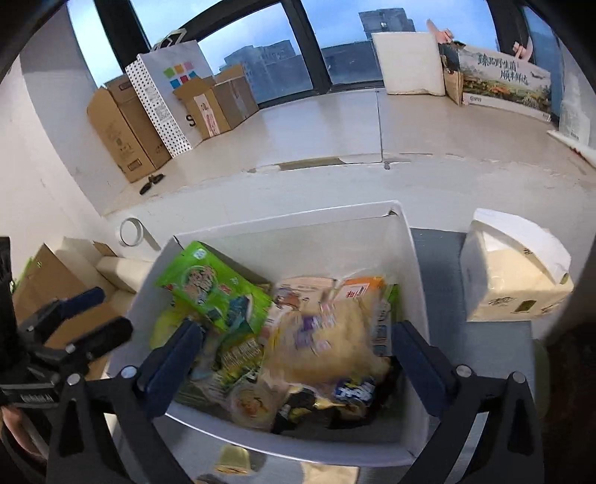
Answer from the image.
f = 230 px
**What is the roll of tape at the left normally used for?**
Sticking or sealing things

**What's the z-distance of pixel x=209, y=274 from the camera (inches)?**
9.9

**Now determine: pixel x=149, y=186 or pixel x=254, y=184, which is farther from the camera?**
pixel x=149, y=186

**Looking at this photo, what's the depth of the point at x=328, y=346 (inches)?**
7.1

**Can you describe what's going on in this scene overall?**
A large pale bin full of colourful packaged goods sits in front of a curved window ledge, with dark gripper jaws reaching in from the bottom of the view. Cardboard boxes, a paper bag and other packaging are lined up along the ledge. Buildings and a bluish sky can be seen through the windows.

**in the picture how much farther away pixel x=256, y=89 is than the white box at x=407, y=239
In inches, please.**
20.5

